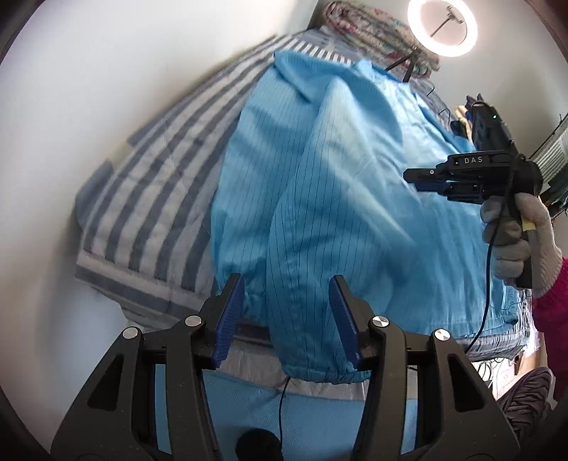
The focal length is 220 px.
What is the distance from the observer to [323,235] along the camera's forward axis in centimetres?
15.3

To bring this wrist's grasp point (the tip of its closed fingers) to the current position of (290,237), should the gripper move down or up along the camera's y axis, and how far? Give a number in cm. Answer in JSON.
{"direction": "up", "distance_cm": 2.7}

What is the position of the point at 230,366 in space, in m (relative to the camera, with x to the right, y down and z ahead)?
(-0.104, 0.279, 0.357)

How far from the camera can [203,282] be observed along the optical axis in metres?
0.137

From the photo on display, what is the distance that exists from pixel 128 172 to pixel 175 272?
9.8cm

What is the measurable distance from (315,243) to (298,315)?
0.050 meters

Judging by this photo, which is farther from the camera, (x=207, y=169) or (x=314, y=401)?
(x=314, y=401)

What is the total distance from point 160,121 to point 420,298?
320 millimetres

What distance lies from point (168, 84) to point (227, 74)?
97 mm

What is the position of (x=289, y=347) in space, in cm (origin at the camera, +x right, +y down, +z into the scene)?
(0.4, 7.9, 12.7)

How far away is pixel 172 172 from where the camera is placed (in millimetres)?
165

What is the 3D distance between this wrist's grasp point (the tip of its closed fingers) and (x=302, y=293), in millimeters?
15

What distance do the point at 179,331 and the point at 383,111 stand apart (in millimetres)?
398

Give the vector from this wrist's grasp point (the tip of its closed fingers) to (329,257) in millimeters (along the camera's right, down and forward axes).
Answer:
(32, -12, 18)

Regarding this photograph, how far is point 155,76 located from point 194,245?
20.4 centimetres

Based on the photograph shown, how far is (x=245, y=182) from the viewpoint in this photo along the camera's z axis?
179 mm

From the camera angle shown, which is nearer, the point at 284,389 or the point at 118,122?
the point at 118,122

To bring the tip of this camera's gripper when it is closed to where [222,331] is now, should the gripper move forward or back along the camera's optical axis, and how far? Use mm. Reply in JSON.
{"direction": "back", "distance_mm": 57}

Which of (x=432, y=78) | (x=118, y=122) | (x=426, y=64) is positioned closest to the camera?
(x=118, y=122)

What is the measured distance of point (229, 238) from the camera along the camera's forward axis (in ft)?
0.486

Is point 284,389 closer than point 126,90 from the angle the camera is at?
No

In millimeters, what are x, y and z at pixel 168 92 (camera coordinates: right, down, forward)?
(-147, -170, 212)

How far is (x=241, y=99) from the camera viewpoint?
23.9cm

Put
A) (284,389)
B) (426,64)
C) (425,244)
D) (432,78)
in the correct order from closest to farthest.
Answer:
1. (425,244)
2. (284,389)
3. (426,64)
4. (432,78)

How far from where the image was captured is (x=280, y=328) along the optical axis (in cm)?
12.9

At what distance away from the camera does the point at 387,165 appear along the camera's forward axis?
0.825 feet

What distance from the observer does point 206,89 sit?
0.231 metres
